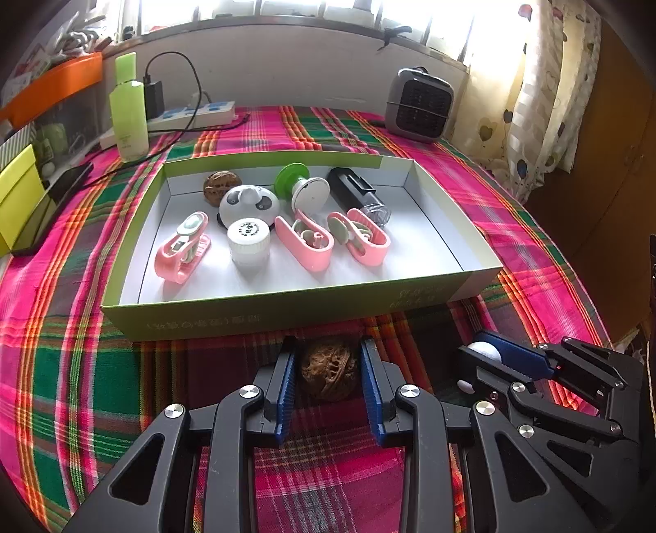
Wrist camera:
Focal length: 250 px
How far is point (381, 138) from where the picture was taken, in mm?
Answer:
359 mm.
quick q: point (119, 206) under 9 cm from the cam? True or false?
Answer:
False.
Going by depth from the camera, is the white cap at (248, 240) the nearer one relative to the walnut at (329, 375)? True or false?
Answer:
False.
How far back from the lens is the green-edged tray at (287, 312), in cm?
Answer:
11.6 cm.
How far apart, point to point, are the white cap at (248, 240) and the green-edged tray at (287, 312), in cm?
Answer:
5.4 cm.
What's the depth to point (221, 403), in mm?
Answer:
70 mm.
